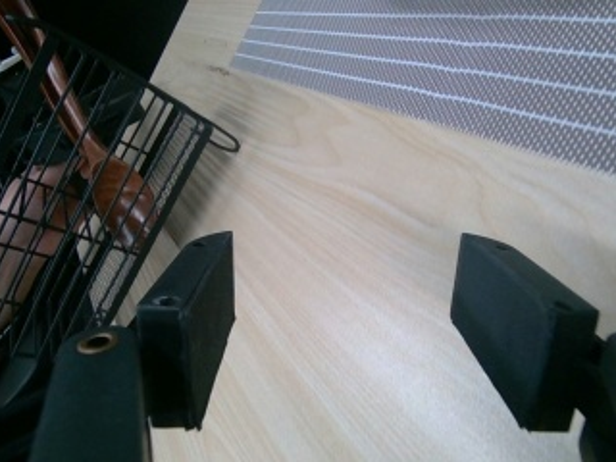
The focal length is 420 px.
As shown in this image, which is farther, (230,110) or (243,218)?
(230,110)

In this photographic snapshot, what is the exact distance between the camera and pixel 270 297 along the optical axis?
230 mm

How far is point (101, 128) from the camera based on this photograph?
0.367 m

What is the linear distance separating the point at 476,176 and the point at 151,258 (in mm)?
279

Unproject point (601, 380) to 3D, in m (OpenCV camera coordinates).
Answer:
(0.045, 0.023, 0.064)

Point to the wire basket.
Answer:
(60,193)

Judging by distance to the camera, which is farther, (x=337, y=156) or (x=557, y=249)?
(x=337, y=156)

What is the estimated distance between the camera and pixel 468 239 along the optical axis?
0.317 ft

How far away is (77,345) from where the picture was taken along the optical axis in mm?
65

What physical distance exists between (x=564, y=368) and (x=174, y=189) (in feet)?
0.850

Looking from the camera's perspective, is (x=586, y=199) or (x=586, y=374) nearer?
(x=586, y=374)

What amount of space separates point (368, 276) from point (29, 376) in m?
0.362

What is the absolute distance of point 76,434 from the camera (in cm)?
4.8

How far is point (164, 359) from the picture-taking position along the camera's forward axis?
69 mm

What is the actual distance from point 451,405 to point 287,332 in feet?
0.296

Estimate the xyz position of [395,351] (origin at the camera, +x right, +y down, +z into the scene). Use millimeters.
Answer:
(35, 48, 167)

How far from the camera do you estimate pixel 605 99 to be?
140mm

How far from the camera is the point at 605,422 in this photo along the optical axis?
6.3 cm
